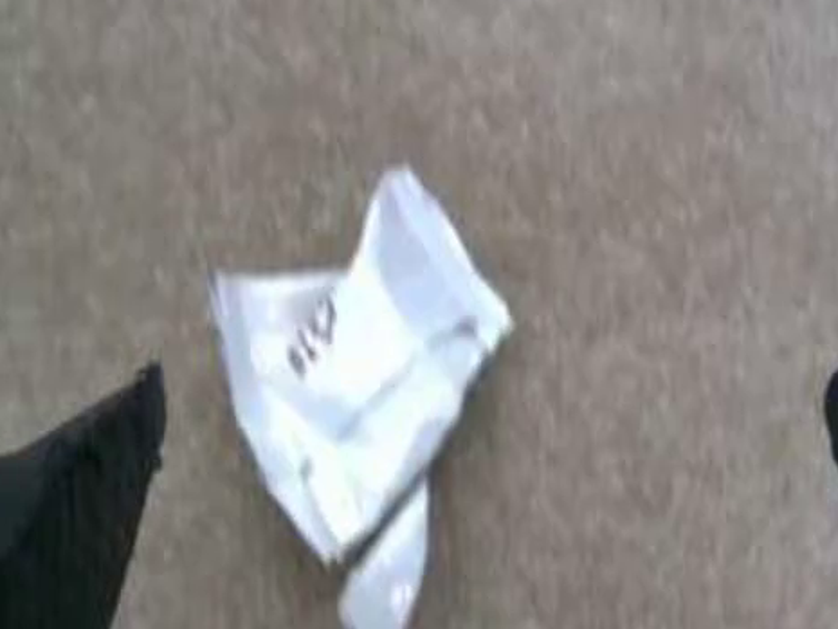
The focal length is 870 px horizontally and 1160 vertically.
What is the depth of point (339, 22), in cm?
31.4
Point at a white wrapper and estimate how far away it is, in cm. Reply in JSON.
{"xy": [354, 364], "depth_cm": 22.4}
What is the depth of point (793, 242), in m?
0.28
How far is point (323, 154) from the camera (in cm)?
28.5
